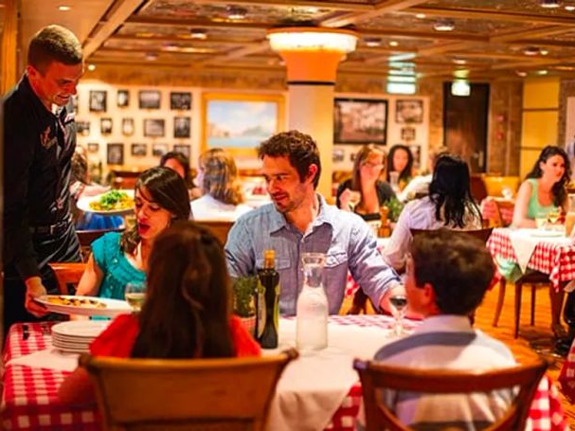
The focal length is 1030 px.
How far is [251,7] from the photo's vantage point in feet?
29.6

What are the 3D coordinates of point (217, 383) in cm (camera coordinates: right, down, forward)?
(-15, 37, 225)

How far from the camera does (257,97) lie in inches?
717

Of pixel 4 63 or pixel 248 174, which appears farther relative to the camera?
pixel 248 174

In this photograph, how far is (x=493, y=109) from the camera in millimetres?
19574

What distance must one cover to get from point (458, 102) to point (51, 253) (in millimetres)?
16005

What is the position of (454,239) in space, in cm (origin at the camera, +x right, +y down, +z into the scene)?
(41, 6, 256)

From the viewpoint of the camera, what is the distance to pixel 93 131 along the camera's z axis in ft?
57.5

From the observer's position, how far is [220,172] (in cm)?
888

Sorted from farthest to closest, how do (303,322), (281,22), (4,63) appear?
(281,22) → (4,63) → (303,322)

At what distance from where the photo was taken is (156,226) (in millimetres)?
3737

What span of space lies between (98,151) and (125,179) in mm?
2794

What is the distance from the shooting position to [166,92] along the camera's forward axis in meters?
17.8

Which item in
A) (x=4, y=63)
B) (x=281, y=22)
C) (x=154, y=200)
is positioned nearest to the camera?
(x=154, y=200)

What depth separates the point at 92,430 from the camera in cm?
256

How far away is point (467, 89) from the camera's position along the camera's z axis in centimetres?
1927

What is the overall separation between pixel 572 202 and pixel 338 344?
207 inches

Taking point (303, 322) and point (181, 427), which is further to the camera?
point (303, 322)

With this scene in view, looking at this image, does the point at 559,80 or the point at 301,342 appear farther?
the point at 559,80

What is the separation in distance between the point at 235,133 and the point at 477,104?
16.0 ft

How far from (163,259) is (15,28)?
5763 mm

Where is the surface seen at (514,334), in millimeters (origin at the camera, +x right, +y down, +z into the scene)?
(1822, 957, 8239)

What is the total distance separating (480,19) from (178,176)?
6.12 m
